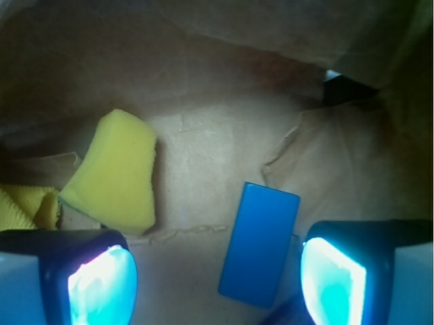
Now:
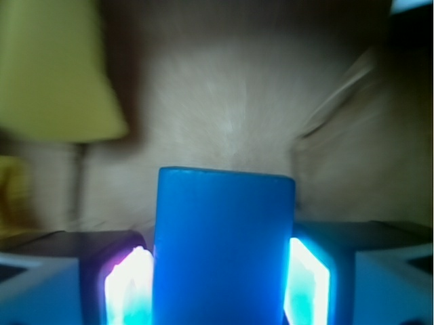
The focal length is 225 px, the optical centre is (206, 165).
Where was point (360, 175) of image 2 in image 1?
[309, 189]
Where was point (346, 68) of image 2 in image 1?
[294, 119]
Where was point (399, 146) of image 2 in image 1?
[333, 168]
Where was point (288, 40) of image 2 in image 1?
[256, 101]
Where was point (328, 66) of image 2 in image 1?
[283, 117]
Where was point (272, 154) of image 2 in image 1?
[249, 178]
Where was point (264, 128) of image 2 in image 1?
[243, 160]
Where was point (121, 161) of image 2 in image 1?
hidden
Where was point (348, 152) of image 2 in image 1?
[299, 173]
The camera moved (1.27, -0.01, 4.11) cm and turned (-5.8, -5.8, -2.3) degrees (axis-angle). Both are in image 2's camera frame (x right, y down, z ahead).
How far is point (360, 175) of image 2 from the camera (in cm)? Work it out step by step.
Same point in image 1: (309, 189)
Lens distortion: too large to triangulate
Depth by eye ≈ 9.0 cm
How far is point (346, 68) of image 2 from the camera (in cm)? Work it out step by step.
Same point in image 1: (294, 119)
Lens distortion: too large to triangulate
Depth by eye ≈ 8.8 cm
